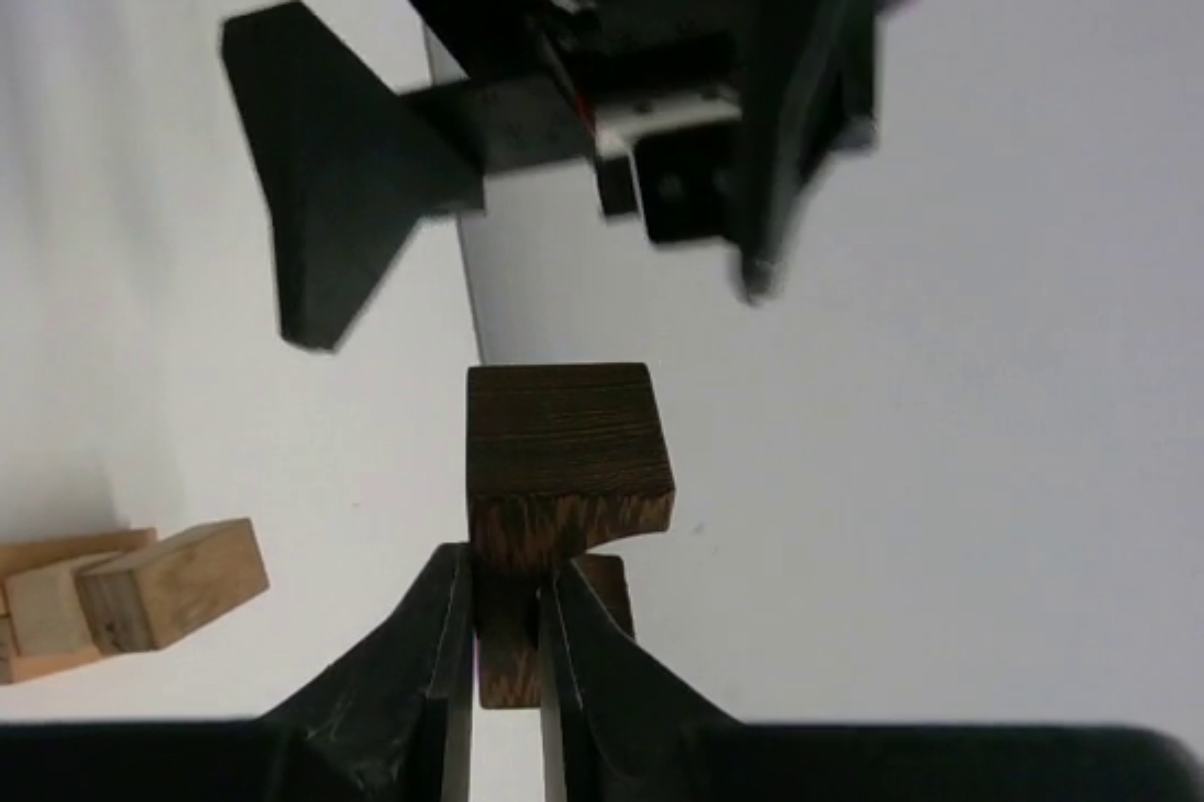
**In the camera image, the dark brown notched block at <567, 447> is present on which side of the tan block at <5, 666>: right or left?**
right

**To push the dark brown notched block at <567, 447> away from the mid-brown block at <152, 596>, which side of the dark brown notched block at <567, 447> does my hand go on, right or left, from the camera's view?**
left

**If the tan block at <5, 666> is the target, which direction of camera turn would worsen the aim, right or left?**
right

